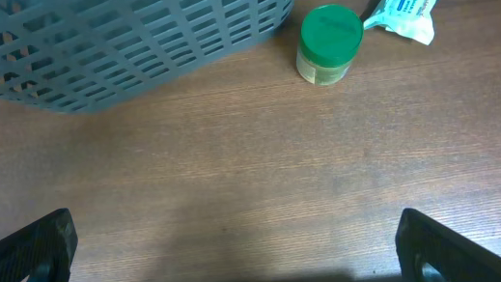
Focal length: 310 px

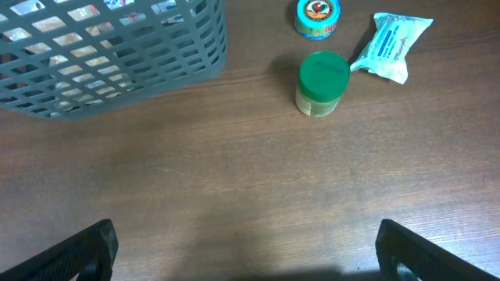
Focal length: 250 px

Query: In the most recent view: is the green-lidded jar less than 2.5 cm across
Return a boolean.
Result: false
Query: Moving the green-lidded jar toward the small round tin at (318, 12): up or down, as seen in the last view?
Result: up
